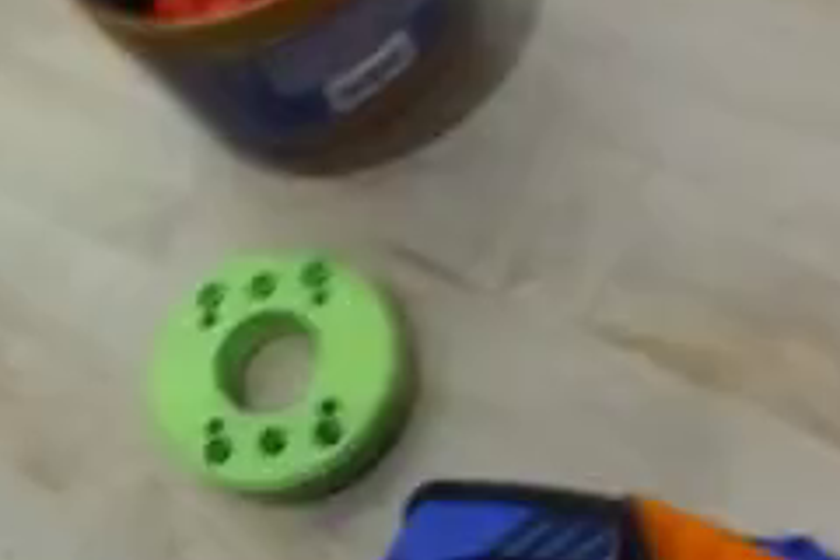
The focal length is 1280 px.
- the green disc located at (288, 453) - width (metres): 0.09
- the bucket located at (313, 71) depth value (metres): 0.41
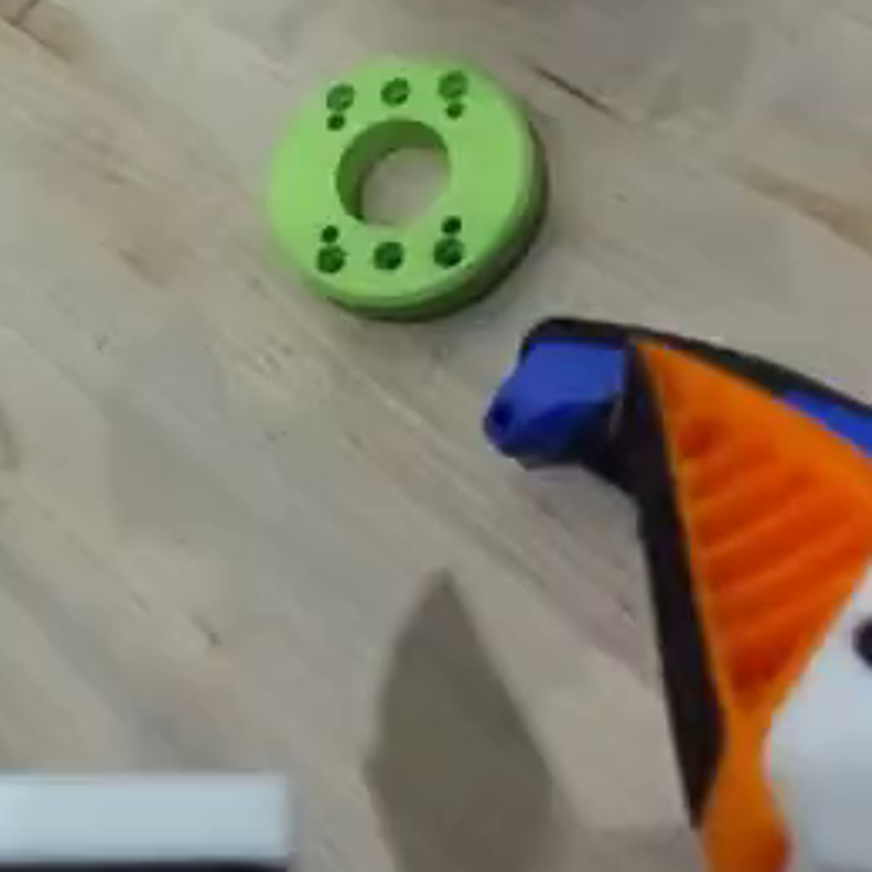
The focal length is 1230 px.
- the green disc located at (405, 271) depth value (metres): 0.38
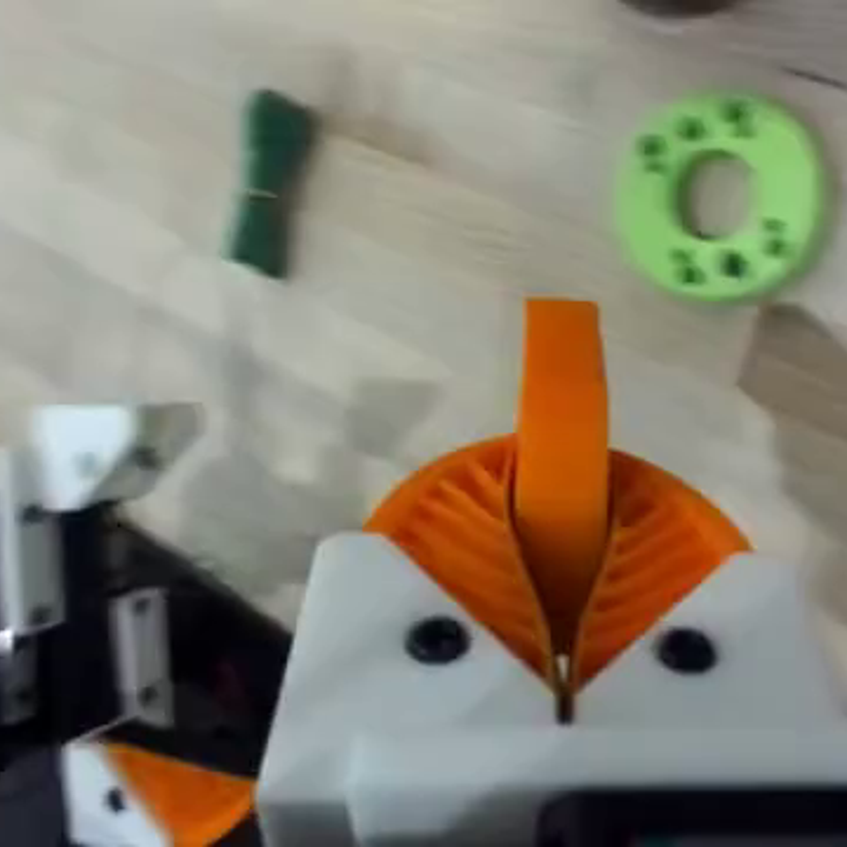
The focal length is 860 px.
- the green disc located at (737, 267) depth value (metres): 0.37
